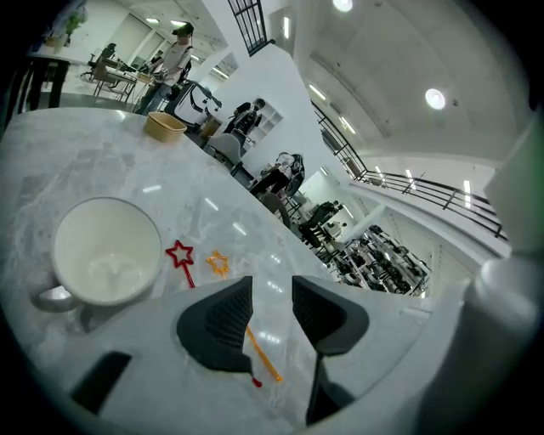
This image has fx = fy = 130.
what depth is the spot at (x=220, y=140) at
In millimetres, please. Measured from the camera, the spot at (x=220, y=140) is 1363 millimetres away.
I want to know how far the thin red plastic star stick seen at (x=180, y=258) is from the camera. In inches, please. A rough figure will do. The camera is separated from the thin red plastic star stick seen at (x=180, y=258) by 7 inches.
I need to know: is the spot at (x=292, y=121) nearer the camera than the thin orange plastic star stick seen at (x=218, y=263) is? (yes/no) no
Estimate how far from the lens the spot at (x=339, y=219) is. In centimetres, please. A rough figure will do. From the viewpoint of this photo, the spot at (x=339, y=219) is 431 centimetres away.
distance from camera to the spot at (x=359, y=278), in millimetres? The camera sees the spot at (x=359, y=278) at a depth of 2397 millimetres.
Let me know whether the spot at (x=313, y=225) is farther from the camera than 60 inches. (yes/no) yes
